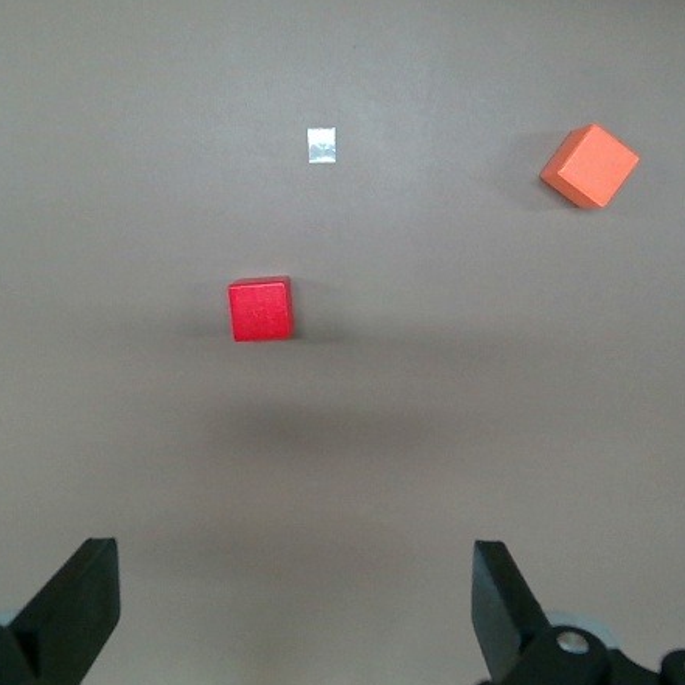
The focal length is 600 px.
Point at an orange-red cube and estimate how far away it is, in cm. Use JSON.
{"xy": [591, 165], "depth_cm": 48.4}
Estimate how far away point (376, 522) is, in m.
0.60
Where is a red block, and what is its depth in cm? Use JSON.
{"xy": [260, 300], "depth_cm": 50.8}
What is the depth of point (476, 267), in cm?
54.7
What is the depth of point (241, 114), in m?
0.52
